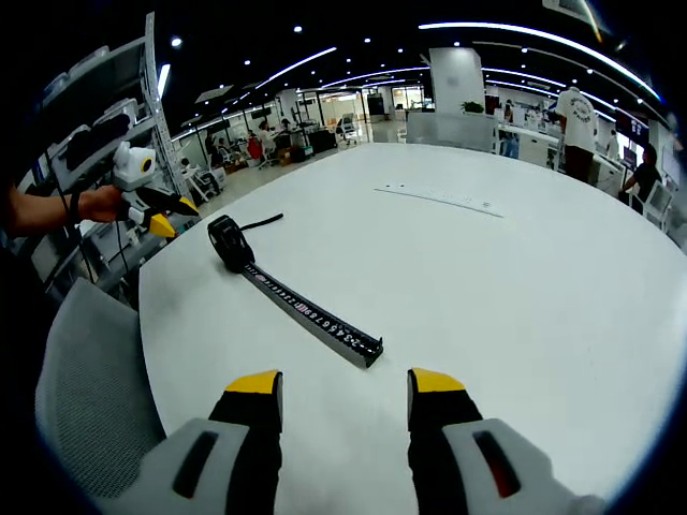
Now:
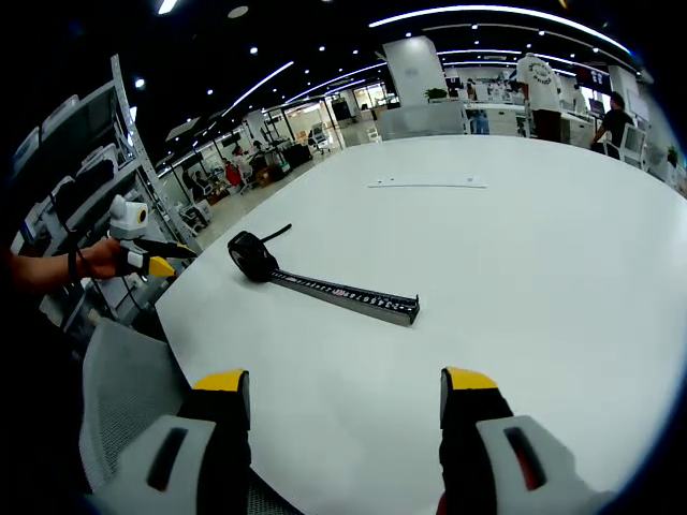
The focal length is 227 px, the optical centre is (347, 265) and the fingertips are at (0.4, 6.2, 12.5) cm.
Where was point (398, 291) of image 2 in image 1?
[364, 325]
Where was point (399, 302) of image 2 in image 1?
[361, 338]
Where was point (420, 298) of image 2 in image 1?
[384, 341]
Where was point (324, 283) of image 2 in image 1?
[290, 292]
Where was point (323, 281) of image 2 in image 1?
[290, 289]
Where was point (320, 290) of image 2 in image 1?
[284, 299]
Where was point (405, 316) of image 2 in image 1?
[361, 358]
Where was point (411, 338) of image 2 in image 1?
[363, 384]
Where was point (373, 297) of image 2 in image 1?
[334, 324]
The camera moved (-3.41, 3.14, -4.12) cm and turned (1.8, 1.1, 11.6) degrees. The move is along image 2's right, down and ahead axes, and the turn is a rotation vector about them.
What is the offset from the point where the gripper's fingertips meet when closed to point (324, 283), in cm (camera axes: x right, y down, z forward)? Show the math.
In image 1: (290, 292)
Lens distortion: small
Corrected for the turn = (290, 292) rotated by (-1.8, -1.1, -11.6) degrees = (292, 311)
Parallax in x = 292 − 324 = -32 px
Pixels from centre = 292 − 347 = -55 px
Depth = (focal length × move right − pixels from centre × move ahead) ÷ parallax = (227 × (-3.41) − (-55) × (-4.12)) ÷ (-32) = (-774.07 − 226.6) ÷ (-32) = -1000.67 ÷ (-32) = 31.3 cm
Right of the camera = (x − centre x) × depth ÷ focal length = (324 − 347) × 31.3 ÷ 227 = -3.2 cm
Down from the camera = (y − centre y) × depth ÷ focal length = (283 − 265) × 31.3 ÷ 227 = 2.5 cm
From the fingertips = (right, down, depth) − fingertips = (-3.2, 2.5, 31.3) − (0.4, 6.2, 12.5) = (-3.6, -3.7, 18.8) cm
Between the fingers? no
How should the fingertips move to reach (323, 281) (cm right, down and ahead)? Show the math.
In image 1: (290, 289)
Lens distortion: small
Corrected for the turn = (290, 289) rotated by (-1.8, -1.1, -11.6) degrees = (292, 308)
Parallax in x = 292 − 323 = -31 px
Pixels from centre = 292 − 347 = -55 px
Depth = (focal length × move right − pixels from centre × move ahead) ÷ parallax = (227 × (-3.41) − (-55) × (-4.12)) ÷ (-31) = (-774.07 − 226.6) ÷ (-31) = -1000.67 ÷ (-31) = 32.3 cm
Right of the camera = (x − centre x) × depth ÷ focal length = (323 − 347) × 32.3 ÷ 227 = -3.4 cm
Down from the camera = (y − centre y) × depth ÷ focal length = (281 − 265) × 32.3 ÷ 227 = 2.3 cm
From the fingertips = (right, down, depth) − fingertips = (-3.4, 2.3, 32.3) − (0.4, 6.2, 12.5) = (-3.8, -3.9, 19.8) cm
Between the fingers? no
